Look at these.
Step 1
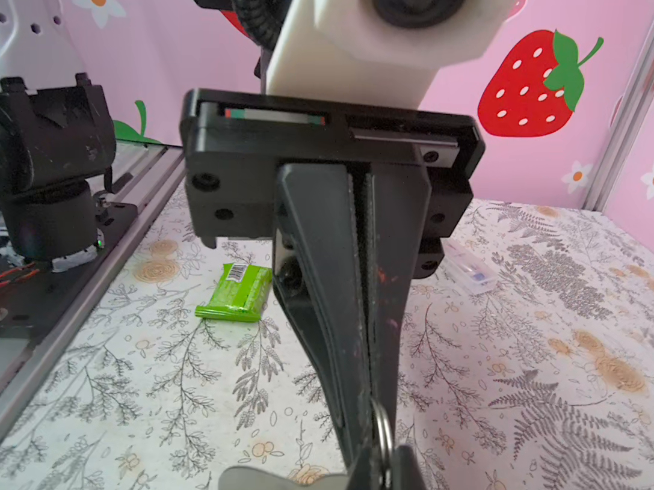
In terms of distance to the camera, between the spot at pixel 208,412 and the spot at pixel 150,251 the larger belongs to the spot at pixel 150,251.
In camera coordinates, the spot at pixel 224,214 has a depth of 16 centimeters.
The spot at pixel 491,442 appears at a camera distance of 28 centimeters.
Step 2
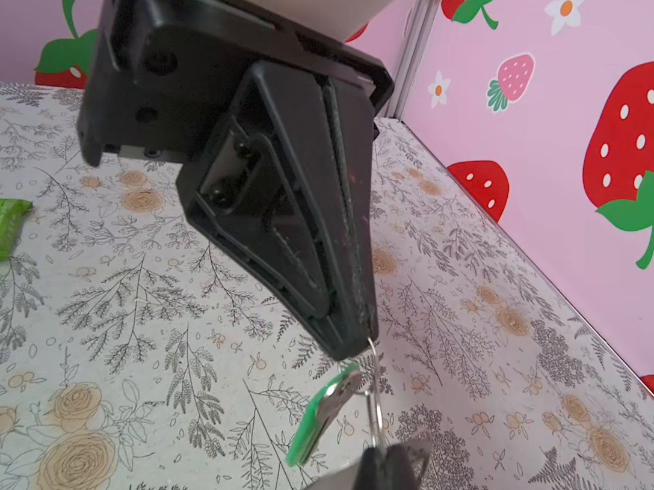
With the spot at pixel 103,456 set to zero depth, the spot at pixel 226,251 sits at -13 centimeters.
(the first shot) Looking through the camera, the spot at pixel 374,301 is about 11 centimeters away.
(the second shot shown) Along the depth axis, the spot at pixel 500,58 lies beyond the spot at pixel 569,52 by 11 centimeters.
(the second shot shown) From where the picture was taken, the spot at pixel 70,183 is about 47 centimeters away.
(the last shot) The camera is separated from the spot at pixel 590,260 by 50 centimeters.
